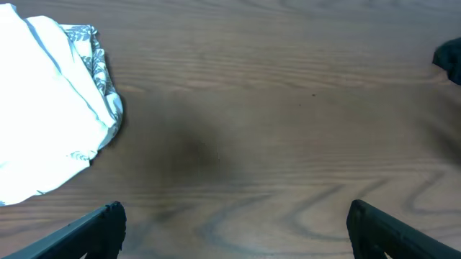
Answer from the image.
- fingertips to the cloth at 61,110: 27 cm.
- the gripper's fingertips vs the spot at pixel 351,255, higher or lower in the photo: Higher.
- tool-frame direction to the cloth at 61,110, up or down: Down.
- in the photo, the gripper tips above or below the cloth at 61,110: Below.
